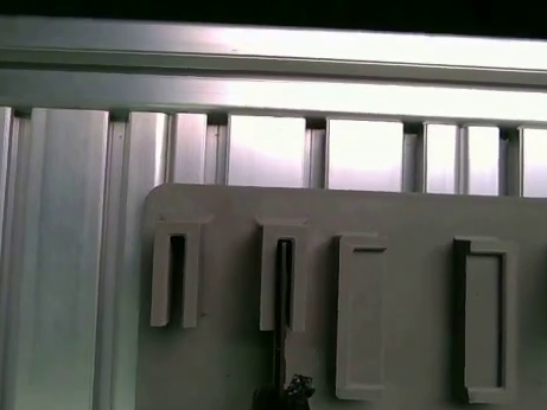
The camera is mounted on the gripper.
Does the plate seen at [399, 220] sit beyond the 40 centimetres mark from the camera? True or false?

false

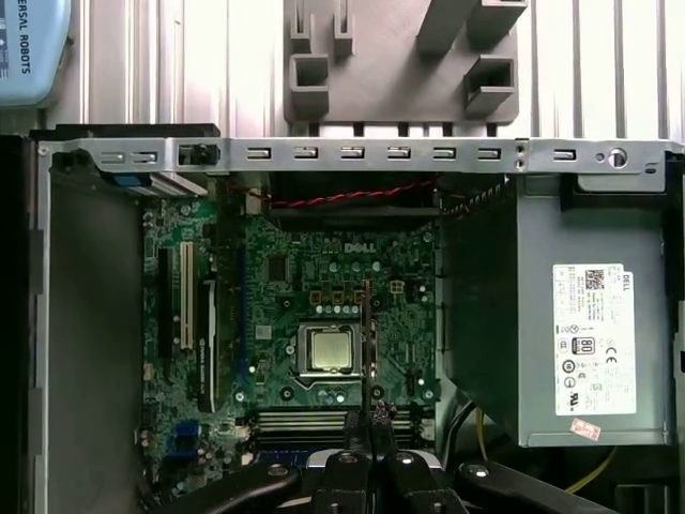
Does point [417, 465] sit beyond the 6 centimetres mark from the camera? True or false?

true

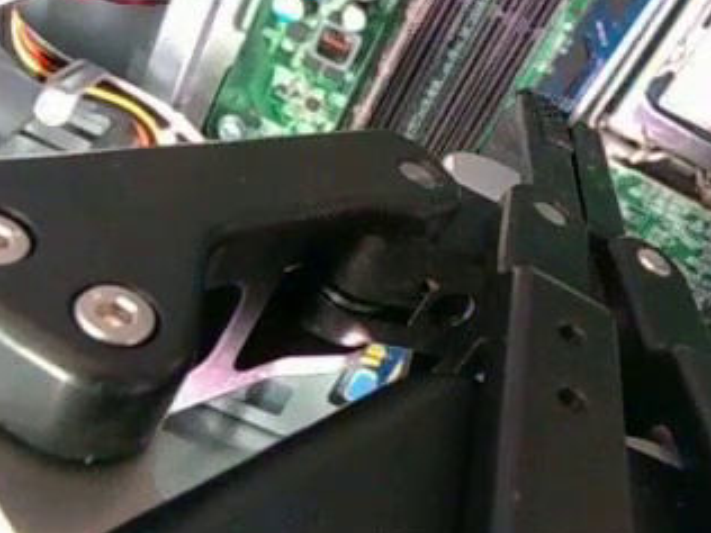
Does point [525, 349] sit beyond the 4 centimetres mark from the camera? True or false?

true

